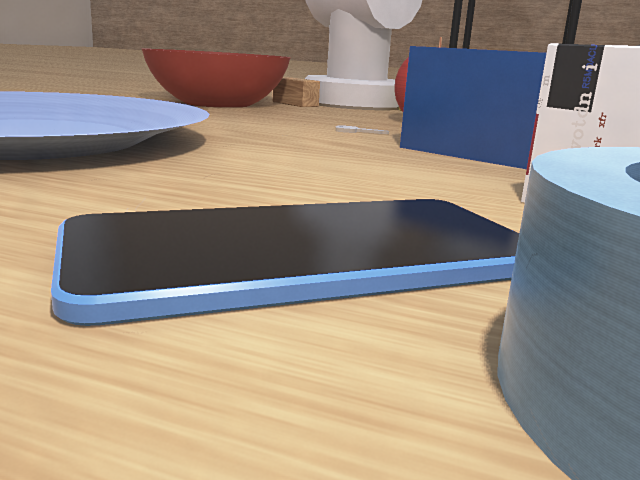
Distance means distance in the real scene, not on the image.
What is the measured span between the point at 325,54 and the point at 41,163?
124.68 inches

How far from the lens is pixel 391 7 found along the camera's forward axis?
703 millimetres

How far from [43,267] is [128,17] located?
3959 millimetres

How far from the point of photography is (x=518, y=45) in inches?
116.10

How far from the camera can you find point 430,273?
17.5cm

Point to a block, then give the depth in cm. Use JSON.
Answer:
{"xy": [297, 92], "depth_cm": 71.1}

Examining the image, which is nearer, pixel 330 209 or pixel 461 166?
pixel 330 209

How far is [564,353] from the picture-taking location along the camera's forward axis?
100 millimetres

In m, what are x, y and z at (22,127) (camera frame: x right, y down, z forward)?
(-0.212, -0.080, 0.409)

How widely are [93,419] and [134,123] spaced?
366mm

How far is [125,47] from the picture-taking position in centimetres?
375.4

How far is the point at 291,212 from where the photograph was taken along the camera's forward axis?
8.75 inches

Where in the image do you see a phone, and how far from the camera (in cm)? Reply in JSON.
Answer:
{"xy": [267, 257], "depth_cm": 17.3}

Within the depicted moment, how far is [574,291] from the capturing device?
9.7 cm

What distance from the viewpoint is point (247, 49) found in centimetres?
346.5

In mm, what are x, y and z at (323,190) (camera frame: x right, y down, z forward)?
(2, -25, 296)

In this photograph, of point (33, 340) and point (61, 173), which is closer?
point (33, 340)
